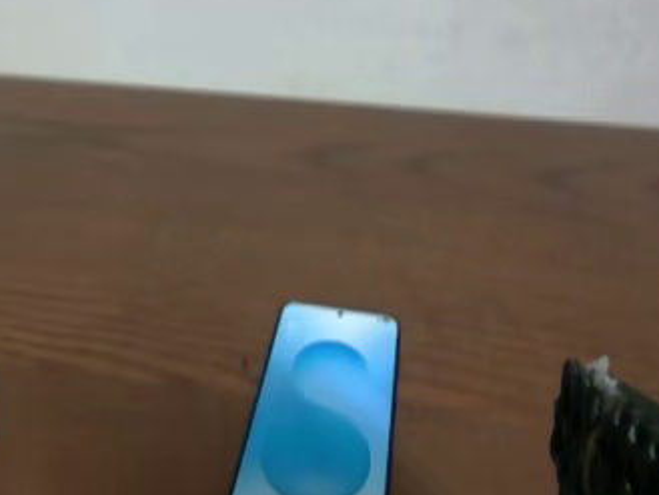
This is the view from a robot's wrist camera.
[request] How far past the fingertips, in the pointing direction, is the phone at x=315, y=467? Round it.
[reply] Approximately 15cm.
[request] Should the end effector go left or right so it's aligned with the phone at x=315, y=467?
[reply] My answer: right.
